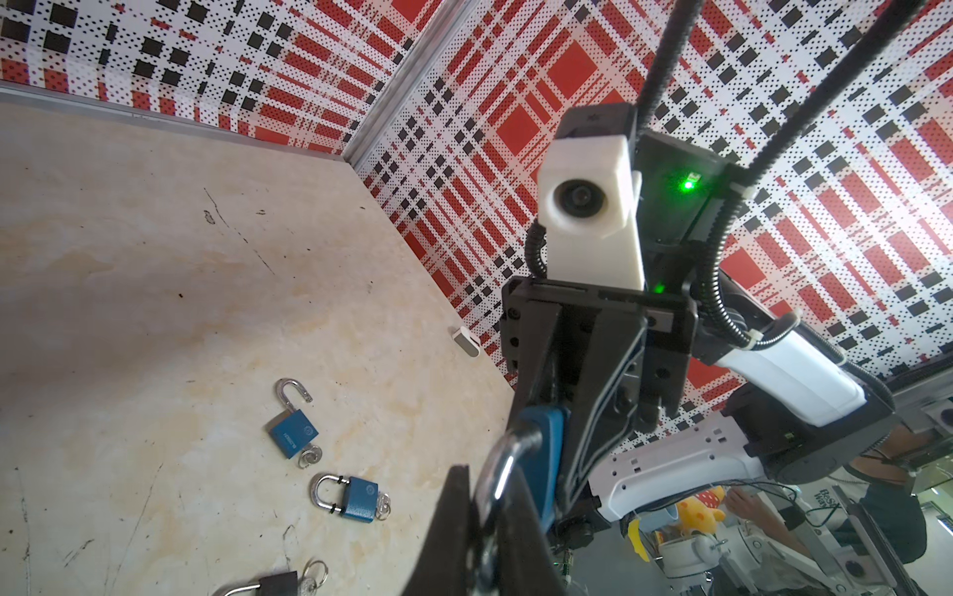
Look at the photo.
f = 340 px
> What is the maximum extent of the padlock at (365,501)? Round it.
9 centimeters
